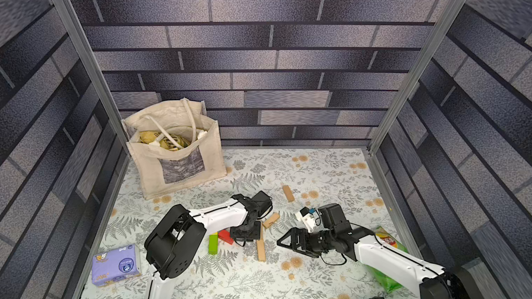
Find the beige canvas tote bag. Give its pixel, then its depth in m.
(173, 145), 0.915 m
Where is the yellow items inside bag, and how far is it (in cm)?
(147, 137), 92.3 cm
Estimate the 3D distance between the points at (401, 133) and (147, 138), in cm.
102.5
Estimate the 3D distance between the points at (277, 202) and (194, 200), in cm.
34.0
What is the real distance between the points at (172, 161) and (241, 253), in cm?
40.9
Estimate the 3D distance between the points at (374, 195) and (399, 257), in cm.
59.0
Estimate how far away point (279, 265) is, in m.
0.88
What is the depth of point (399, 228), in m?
0.99
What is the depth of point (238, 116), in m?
1.14
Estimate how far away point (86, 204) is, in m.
0.93
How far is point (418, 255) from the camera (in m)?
0.95
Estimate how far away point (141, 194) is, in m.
1.05
